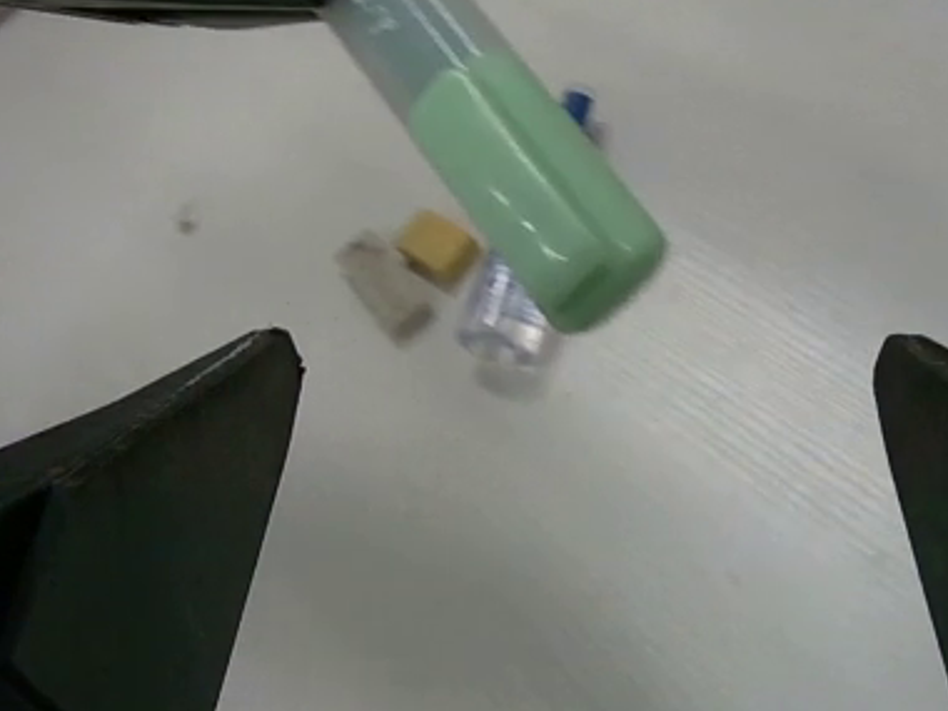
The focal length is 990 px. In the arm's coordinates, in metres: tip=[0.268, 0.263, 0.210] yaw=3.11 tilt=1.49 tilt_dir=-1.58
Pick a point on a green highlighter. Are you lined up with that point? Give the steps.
Green highlighter: pixel (535, 185)
Spot straight below the gripper: (580, 355)
Offset right in the picture: about -0.001 m
Offset up in the picture: about 0.018 m
Picture right, in the arm's axes = (cos(yaw), sin(yaw)) = (cos(3.11), sin(3.11)) = (-1.000, 0.032)
Picture up, in the arm's axes = (-sin(yaw), cos(yaw)) = (-0.032, -1.000)
Move = offset right * picture right + offset up * picture up = -0.001 * (-1.000, 0.032) + 0.018 * (-0.032, -1.000) = (0.000, -0.018) m
Goal = tip + move = (0.268, 0.263) + (0.000, -0.018) = (0.268, 0.245) m
Length of the move = sqrt(0.000^2 + (-0.018)^2) = 0.018 m
Lined up (within 0.02 m)? 0.018 < 0.02, so yes
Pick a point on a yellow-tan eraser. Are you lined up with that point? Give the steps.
Yellow-tan eraser: pixel (435, 248)
Spot straight below the gripper: (580, 355)
Offset right in the picture: about -0.125 m
Offset up in the picture: about 0.172 m
Picture right, in the arm's axes = (cos(yaw), sin(yaw)) = (cos(3.11), sin(3.11)) = (-1.000, 0.032)
Picture up, in the arm's axes = (-sin(yaw), cos(yaw)) = (-0.032, -1.000)
Move = offset right * picture right + offset up * picture up = -0.125 * (-1.000, 0.032) + 0.172 * (-0.032, -1.000) = (0.119, -0.176) m
Goal = tip + move = (0.268, 0.263) + (0.119, -0.176) = (0.387, 0.087) m
Length of the move = sqrt(0.119^2 + (-0.176)^2) = 0.212 m
Lined up (within 0.02 m)? 0.212 >= 0.02, so no
